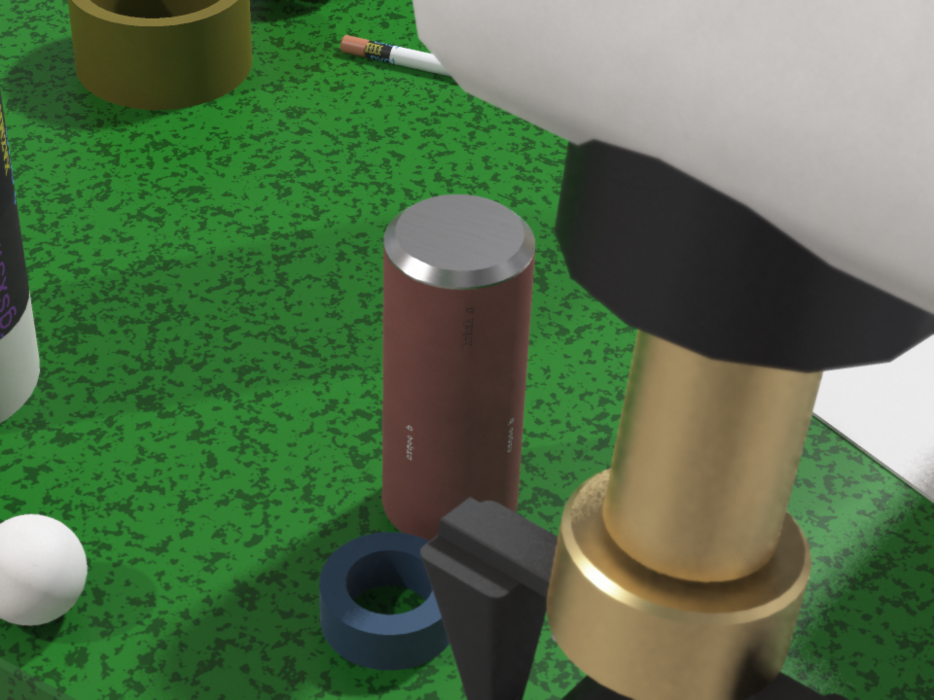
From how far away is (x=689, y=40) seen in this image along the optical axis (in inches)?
12.66

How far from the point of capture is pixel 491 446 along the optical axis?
699 mm

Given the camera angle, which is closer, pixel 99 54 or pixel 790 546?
pixel 790 546

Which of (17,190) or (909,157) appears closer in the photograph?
(909,157)

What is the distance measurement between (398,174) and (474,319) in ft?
0.924

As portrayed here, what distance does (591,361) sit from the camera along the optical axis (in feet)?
2.696

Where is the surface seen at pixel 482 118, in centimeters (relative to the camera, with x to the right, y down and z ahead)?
(0.8, -11.7, 96.7)

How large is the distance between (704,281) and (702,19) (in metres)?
0.057

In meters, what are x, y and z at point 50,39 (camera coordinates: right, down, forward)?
(-0.221, -0.165, 1.012)

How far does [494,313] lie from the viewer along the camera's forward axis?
0.658 meters

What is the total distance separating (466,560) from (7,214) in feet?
1.092

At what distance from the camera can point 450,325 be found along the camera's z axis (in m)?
0.657

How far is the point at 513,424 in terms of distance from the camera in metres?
0.702

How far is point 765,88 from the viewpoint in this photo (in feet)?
1.034

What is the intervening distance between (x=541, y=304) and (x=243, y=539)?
7.53 inches

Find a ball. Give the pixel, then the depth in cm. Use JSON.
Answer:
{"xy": [39, 570], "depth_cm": 67.2}

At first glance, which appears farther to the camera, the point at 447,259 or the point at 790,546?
the point at 447,259

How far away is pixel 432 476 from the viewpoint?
70.5cm
